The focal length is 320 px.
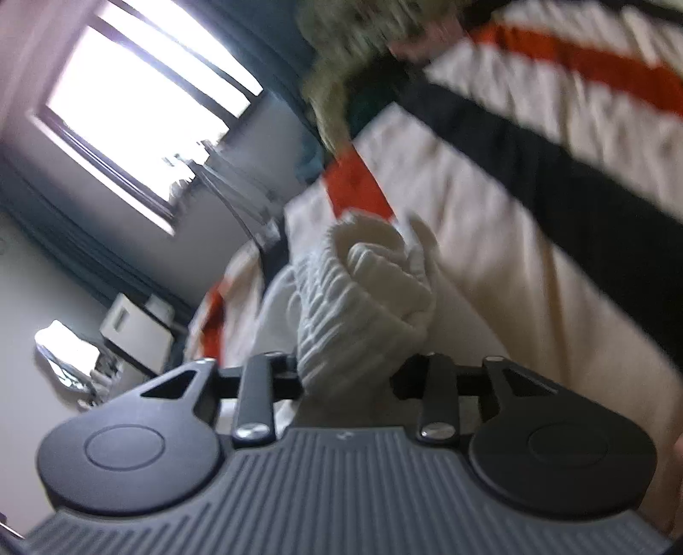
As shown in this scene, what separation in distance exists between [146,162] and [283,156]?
0.915 metres

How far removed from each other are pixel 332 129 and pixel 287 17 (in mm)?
717

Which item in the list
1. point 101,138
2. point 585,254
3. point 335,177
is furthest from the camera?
point 101,138

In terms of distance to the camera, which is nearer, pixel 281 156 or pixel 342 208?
pixel 342 208

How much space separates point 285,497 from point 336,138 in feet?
4.194

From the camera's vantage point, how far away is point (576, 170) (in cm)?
21.6

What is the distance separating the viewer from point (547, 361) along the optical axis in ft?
0.537

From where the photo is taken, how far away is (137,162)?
1.609m

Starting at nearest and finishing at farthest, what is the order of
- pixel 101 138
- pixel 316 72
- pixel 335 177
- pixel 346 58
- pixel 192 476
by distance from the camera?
pixel 192 476 < pixel 335 177 < pixel 346 58 < pixel 316 72 < pixel 101 138

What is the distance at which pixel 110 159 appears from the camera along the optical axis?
1539 mm

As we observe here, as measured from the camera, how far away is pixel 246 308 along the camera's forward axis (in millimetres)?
588

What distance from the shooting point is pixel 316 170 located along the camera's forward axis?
1.397 meters

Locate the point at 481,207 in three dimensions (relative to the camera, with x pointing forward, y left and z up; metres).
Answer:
(0.289, -0.130, 0.058)

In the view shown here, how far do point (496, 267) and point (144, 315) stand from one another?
166.6 cm

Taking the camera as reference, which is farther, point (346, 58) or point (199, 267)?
point (199, 267)

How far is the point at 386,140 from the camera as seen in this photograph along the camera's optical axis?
1.727 ft

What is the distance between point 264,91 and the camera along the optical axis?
152.7 cm

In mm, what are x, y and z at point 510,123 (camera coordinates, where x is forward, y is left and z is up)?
(322, -197, 174)

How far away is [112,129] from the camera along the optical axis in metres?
1.456

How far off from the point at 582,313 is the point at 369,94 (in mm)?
1156

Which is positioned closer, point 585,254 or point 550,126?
point 585,254

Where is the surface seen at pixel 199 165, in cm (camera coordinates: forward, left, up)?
(129.5, 67.6, 46.4)

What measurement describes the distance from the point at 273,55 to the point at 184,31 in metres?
0.633
